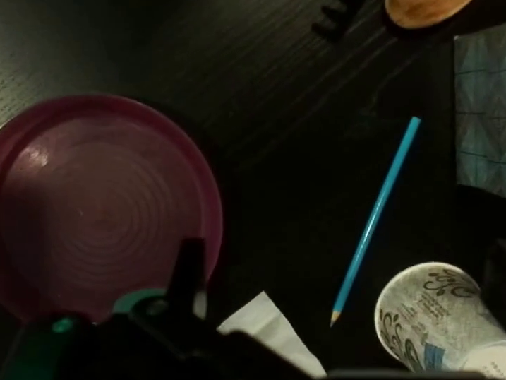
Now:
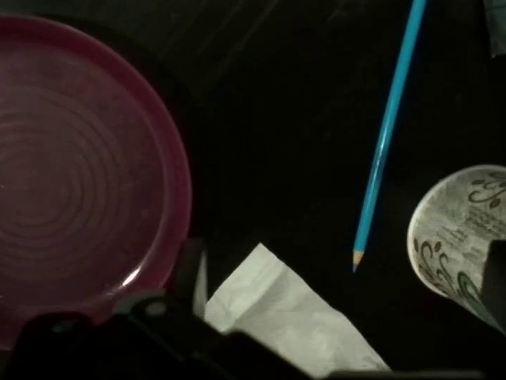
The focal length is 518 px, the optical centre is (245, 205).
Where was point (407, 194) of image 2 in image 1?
[381, 275]
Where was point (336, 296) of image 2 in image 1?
[314, 343]
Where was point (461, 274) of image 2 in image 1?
[407, 341]
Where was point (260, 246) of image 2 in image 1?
[263, 293]
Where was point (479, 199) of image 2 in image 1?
[431, 287]
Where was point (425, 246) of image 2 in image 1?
[387, 316]
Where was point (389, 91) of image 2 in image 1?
[377, 195]
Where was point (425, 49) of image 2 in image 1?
[409, 169]
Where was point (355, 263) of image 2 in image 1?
[332, 320]
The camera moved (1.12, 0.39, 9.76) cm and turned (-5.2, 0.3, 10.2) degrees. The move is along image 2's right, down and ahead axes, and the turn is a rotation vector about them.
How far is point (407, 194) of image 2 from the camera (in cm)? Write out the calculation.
Match in image 1: (381, 275)
Lens distortion: small
Corrected for the turn = (381, 275) rotated by (5.2, -0.3, -10.2) degrees = (383, 203)
Disparity in x = 383 - 407 = -24 px
Pixels from centre = 383 - 245 = 138 px
Depth = (focal length * move right - pixels from centre * move ahead) / disparity = (518 * 1.12 - 138 * 9.76) / (-24) = (580.16 - 1346.88) / (-24) = -766.72 / (-24) = 31.9 cm
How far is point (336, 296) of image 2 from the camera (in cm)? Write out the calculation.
Match in image 1: (314, 343)
Lens distortion: small
Corrected for the turn = (314, 343) rotated by (5.2, -0.3, -10.2) degrees = (329, 280)
Disparity in y = 280 - 296 = -16 px
Pixels from centre = 280 - 205 = 75 px
Depth = (focal length * move down - pixels from centre * move ahead) / disparity = (518 * 0.39 - 75 * 9.76) / (-16) = (202.02 - 732) / (-16) = -529.98 / (-16) = 33.1 cm
